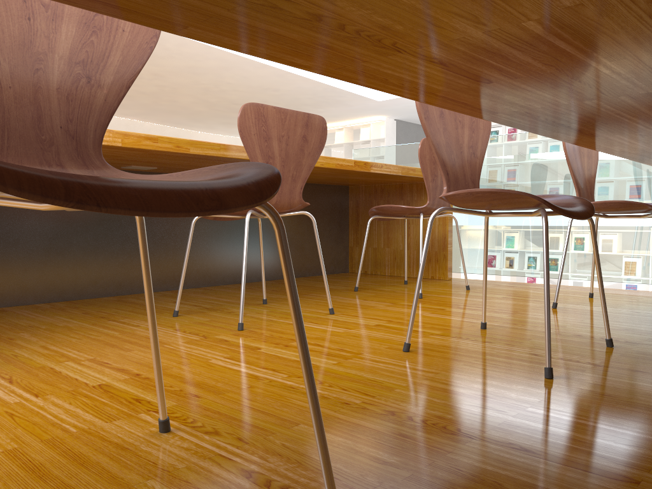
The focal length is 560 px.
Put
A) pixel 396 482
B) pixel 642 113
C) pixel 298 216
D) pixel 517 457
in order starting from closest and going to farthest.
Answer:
1. pixel 396 482
2. pixel 517 457
3. pixel 642 113
4. pixel 298 216

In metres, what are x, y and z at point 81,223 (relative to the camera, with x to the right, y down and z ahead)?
(-1.03, -0.09, 2.37)

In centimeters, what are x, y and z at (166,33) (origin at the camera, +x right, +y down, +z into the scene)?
(-195, -258, 691)

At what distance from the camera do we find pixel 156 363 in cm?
85

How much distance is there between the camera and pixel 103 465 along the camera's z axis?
2.49 ft

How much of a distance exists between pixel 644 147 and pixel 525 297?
35.4 inches

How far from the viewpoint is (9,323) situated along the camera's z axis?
1829mm

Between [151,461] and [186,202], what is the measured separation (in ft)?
1.48

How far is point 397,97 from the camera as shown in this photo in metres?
9.16

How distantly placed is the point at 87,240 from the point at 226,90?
7346 mm

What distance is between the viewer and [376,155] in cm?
357

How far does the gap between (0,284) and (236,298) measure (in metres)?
0.90

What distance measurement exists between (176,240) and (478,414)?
2.02 meters

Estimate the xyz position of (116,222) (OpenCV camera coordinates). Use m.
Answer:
(-0.92, -0.10, 2.48)

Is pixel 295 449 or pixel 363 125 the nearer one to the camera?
pixel 295 449

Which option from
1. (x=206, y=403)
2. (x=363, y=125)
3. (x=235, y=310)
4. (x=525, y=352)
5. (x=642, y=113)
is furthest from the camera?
(x=363, y=125)

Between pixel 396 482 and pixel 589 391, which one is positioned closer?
pixel 396 482

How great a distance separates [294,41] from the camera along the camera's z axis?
716 mm

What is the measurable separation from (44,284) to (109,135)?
89 cm

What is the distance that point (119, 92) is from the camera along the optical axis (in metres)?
0.78

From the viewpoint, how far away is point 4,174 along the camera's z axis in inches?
15.8

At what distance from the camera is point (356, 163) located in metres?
2.55

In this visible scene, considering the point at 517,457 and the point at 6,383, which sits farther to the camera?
the point at 6,383
